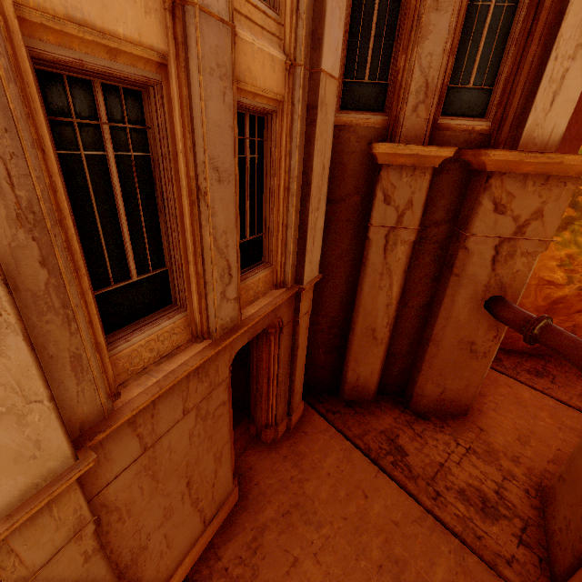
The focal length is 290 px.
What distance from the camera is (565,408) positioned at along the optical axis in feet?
32.1

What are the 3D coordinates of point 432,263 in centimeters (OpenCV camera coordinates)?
(378, -74, 777)

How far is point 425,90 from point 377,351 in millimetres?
6505

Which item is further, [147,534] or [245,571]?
[245,571]

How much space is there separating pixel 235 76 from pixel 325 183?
275cm

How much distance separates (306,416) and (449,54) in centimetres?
953

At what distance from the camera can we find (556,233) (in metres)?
11.2

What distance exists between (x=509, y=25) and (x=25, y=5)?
8030 mm

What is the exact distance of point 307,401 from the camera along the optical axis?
9398mm

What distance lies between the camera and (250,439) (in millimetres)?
8055

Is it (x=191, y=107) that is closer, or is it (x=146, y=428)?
(x=191, y=107)

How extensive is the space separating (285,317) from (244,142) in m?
3.60

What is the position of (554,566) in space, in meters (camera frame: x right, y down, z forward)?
(5.19, 5.43, 5.74)

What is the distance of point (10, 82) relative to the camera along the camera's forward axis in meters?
1.85

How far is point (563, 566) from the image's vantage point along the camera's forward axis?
5473 mm

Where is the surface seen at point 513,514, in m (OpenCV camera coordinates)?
(5.16, 5.18, 6.75)

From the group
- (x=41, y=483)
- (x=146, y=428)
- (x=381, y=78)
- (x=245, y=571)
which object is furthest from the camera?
(x=381, y=78)

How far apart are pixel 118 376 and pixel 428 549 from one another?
7.07m

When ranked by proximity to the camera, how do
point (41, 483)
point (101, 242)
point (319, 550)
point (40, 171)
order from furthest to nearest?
point (319, 550), point (101, 242), point (41, 483), point (40, 171)

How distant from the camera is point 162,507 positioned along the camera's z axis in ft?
14.4

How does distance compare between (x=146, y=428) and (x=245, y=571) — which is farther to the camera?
(x=245, y=571)

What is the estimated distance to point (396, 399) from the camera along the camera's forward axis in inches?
383

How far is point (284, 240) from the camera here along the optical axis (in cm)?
574
